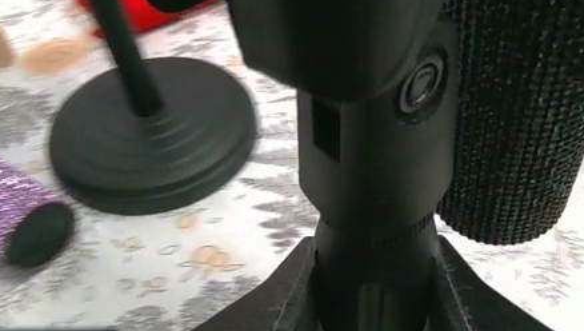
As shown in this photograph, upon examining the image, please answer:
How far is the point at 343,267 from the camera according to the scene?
104mm

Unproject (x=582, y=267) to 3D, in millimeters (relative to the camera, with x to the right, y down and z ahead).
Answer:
(137, 49, 253)

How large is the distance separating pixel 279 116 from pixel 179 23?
12.6cm

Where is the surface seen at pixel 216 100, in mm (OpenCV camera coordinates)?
(-41, -36, 335)

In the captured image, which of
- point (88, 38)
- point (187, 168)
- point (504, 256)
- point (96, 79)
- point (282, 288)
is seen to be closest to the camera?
point (282, 288)

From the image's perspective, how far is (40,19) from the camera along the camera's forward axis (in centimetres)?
43.6

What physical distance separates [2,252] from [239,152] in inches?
4.56

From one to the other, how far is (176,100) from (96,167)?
57mm

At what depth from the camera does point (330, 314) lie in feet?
0.380

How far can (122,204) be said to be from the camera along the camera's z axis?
0.300 meters

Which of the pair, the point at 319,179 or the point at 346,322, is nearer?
the point at 319,179

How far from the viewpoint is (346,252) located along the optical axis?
0.101 m

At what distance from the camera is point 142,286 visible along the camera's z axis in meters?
0.273

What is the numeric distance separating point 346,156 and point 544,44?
0.113ft

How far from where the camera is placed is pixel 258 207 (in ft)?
0.981

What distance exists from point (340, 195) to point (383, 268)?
0.021 metres

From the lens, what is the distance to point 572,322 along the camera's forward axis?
236 millimetres

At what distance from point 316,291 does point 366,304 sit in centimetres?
1.1

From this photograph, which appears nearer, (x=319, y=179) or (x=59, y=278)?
(x=319, y=179)

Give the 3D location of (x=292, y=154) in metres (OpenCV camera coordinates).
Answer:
(0.002, -0.006, 0.323)

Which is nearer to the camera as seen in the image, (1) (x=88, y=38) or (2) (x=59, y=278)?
(2) (x=59, y=278)

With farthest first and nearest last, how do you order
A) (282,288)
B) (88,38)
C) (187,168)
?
(88,38) → (187,168) → (282,288)

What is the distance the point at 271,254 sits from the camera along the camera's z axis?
0.278m
